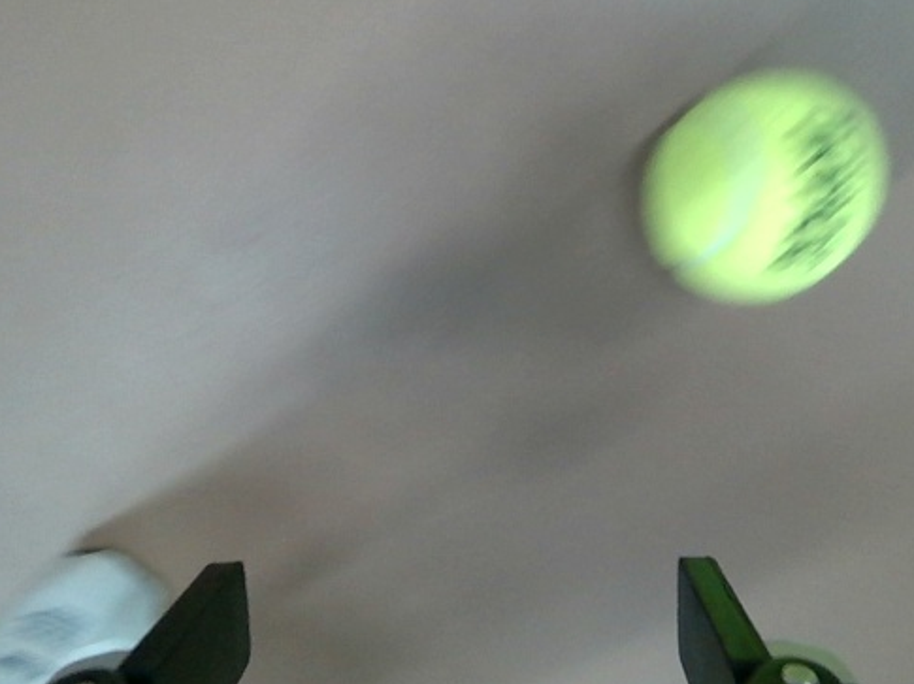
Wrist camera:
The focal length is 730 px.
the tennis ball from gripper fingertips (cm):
14
